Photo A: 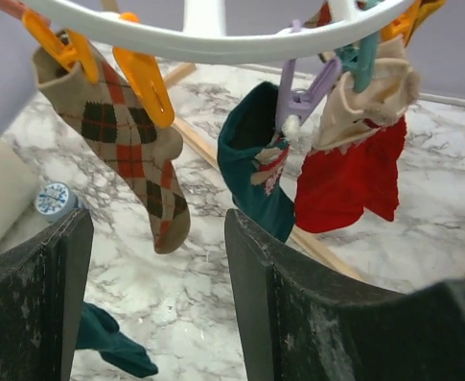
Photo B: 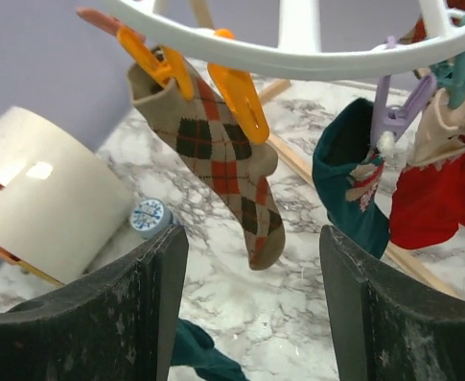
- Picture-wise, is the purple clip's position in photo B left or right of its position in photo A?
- Right
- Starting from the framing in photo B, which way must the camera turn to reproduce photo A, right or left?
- Right
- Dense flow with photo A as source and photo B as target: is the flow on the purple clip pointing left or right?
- Right
